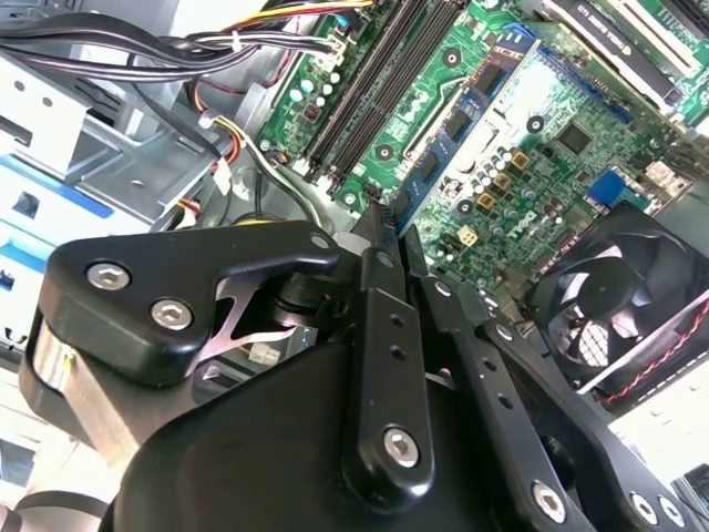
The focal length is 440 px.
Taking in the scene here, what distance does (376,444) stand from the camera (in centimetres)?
6.3

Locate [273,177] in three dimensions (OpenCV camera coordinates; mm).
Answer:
(-58, -62, 321)

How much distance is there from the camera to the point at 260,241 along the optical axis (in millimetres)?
105

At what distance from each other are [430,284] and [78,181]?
15.0cm

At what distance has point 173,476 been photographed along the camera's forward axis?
5.5 cm

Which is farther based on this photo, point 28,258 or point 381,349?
point 28,258

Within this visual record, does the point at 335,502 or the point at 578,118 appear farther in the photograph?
the point at 578,118

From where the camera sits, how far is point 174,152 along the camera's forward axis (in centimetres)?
24.0

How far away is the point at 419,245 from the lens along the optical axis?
15.2cm

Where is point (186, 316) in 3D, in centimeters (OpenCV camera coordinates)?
(-2.9, 0.9, 7.5)

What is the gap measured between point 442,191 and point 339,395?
0.26 metres

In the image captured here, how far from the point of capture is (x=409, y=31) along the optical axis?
27.1cm

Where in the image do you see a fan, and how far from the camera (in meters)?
(620, 288), 0.244 meters

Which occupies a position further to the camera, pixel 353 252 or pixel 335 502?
pixel 353 252

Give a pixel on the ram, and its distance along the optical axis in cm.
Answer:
(465, 123), 15.2 cm

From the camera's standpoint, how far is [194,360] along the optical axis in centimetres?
7.4

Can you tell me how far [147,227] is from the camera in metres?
0.19

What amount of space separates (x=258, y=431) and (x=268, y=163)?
273 millimetres
